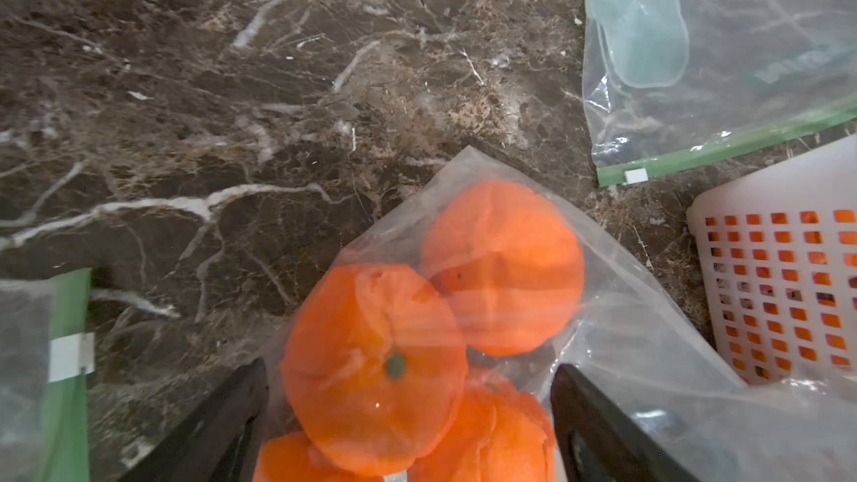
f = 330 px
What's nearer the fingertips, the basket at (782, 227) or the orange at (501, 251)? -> orange
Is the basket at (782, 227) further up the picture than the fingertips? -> yes
